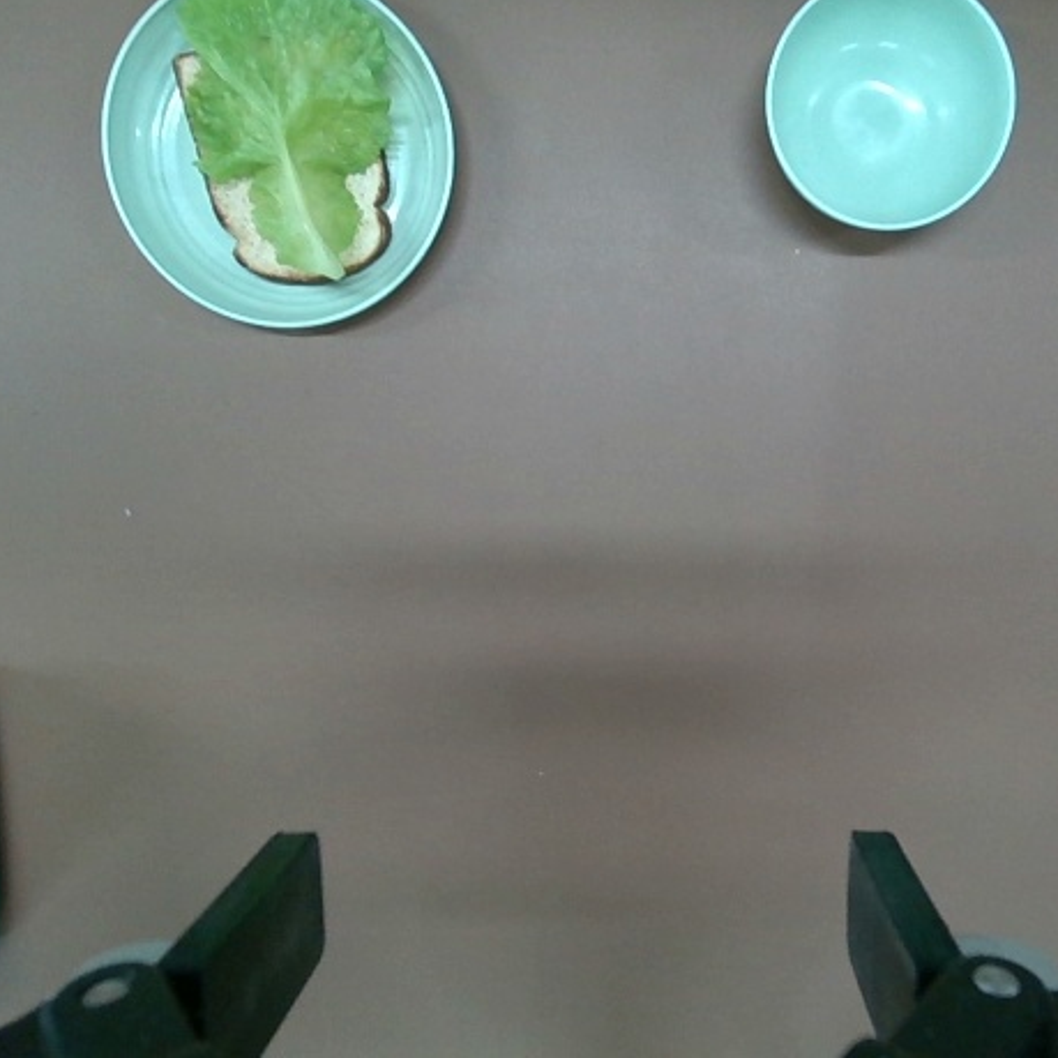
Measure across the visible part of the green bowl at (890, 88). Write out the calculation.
Real size ~ 13.4 cm
Edges: (766, 97), (1015, 97)
Apparent size = 1015 - 766 = 249 px
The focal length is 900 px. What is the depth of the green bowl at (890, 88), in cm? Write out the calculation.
Distance from the camera = focal length * real size / apparent size = 900 * 13.4 / 249 = 48.4 cm
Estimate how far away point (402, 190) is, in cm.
52.6
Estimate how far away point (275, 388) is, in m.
0.55
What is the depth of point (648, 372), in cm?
54.8
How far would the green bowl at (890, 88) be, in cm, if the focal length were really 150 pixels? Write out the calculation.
Distance from the camera = focal length * real size / apparent size = 150 * 13.4 / 249 = 8.1 cm
